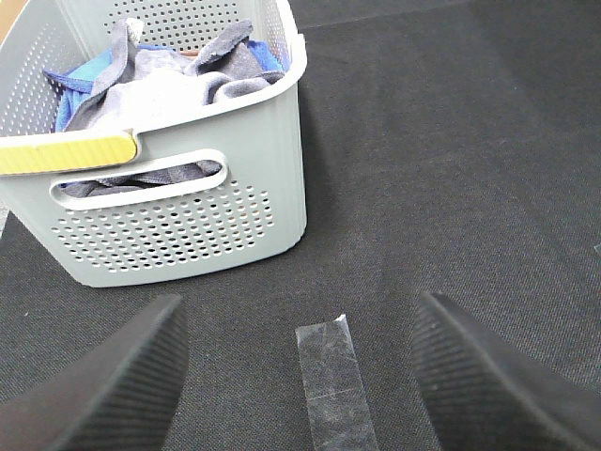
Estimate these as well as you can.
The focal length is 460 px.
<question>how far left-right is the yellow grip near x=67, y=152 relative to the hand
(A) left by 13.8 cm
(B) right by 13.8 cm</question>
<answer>A</answer>
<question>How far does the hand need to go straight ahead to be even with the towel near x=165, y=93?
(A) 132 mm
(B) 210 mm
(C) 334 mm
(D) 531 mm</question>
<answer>C</answer>
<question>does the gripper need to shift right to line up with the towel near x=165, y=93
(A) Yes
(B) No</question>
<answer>B</answer>
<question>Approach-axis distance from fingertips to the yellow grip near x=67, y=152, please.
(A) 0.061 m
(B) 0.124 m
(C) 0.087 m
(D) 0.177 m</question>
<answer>D</answer>
